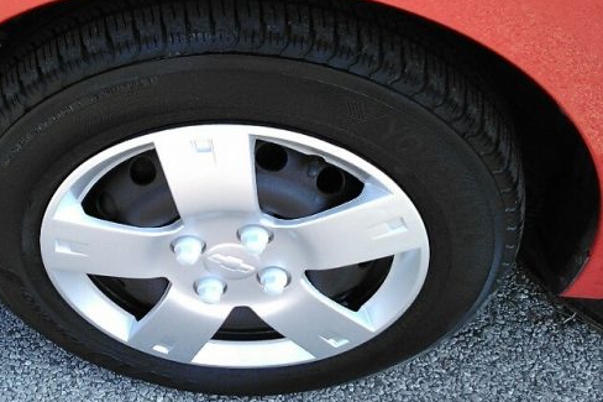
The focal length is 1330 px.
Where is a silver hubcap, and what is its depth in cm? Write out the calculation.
Position in the image: (234, 251)
Endpoints: (41, 240), (426, 262)
Size in pixels = sqrt((426 - 41)**2 + (262 - 240)**2) = 386 px
Real size ~ 40.7 cm
Depth = focal length * real size / size in pixels = 1330 * 40.7 / 386 = 140.2 cm
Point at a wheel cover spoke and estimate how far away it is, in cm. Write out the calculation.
Position in the image: (360, 230)
Endpoints: (279, 230), (421, 220)
Size in pixels = sqrt((421 - 279)**2 + (230 - 220)**2) = 142 px
Real size ~ 14.6 cm
Depth = focal length * real size / size in pixels = 1330 * 14.6 / 142 = 136.7 cm
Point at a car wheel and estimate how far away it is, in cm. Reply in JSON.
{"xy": [236, 189], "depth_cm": 133.1}
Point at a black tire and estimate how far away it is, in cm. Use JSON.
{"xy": [245, 83], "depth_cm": 125.9}
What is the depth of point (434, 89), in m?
1.255
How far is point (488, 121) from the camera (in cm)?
128.9
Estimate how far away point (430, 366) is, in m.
1.620
